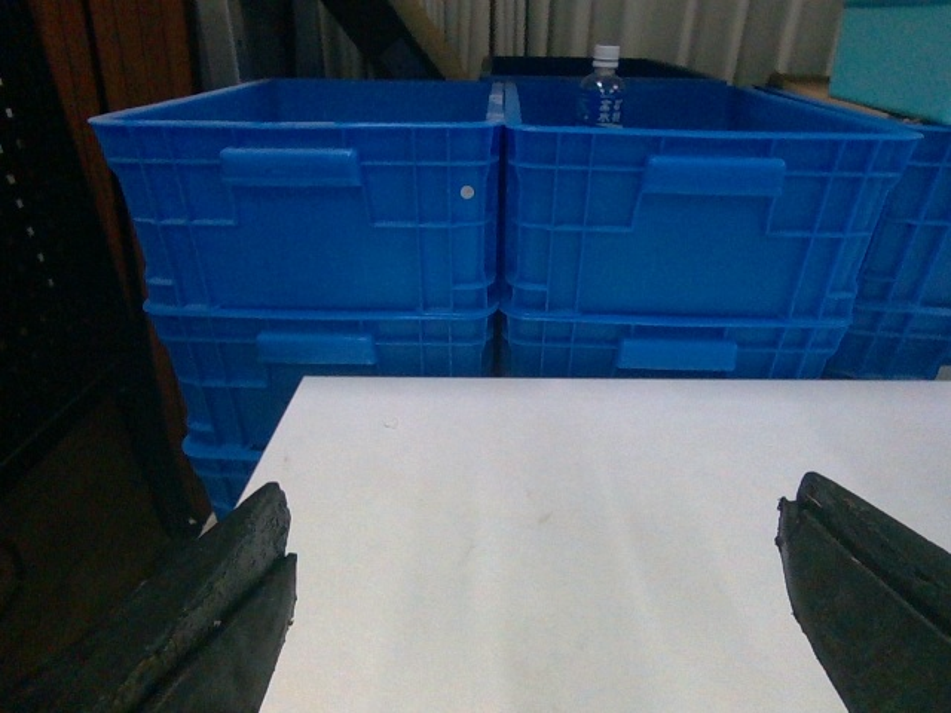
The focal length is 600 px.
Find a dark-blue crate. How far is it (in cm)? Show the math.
Location: (546, 342)
Edge pixels: (504, 341), (831, 354)
Span in the image = √((831 - 504)² + (354 - 341)²) = 327 px
Actual span ≈ 29.9 cm
Depth = focal length × actual span / span in the image = 600 × 29.9 / 327 = 54.9 cm
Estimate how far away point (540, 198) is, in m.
0.479
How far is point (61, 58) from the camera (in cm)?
75.3
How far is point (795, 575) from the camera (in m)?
0.099
